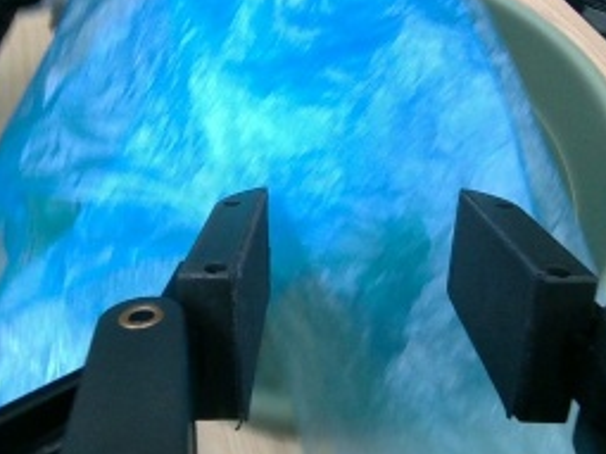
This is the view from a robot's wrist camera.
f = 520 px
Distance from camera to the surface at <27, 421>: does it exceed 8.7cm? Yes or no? no
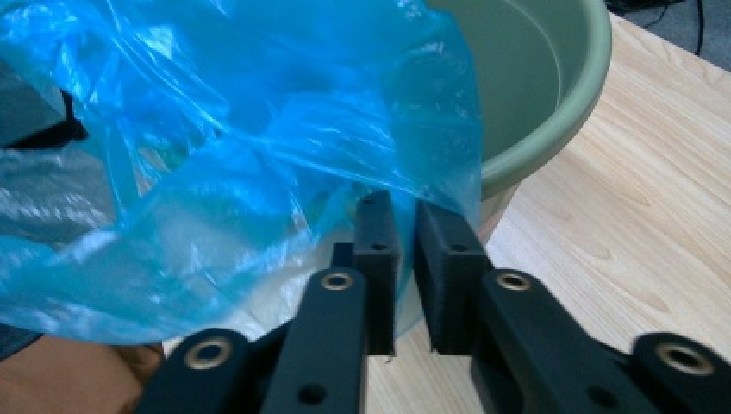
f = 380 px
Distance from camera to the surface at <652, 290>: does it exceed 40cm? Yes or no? no
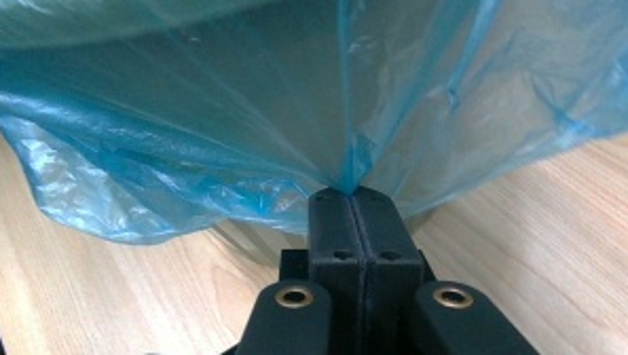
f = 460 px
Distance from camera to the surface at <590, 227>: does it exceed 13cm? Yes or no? yes
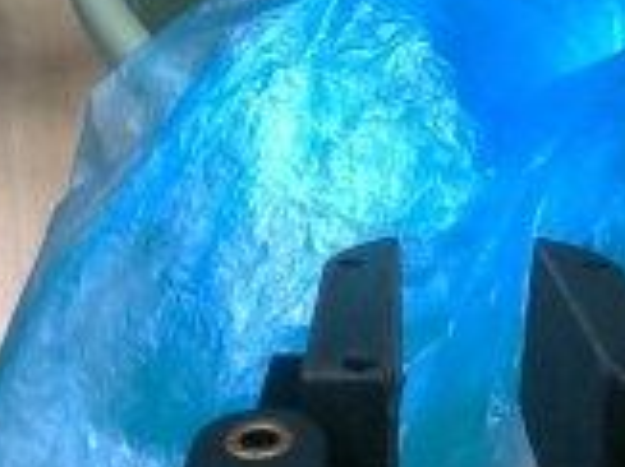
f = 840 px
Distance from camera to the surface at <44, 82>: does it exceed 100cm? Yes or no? no
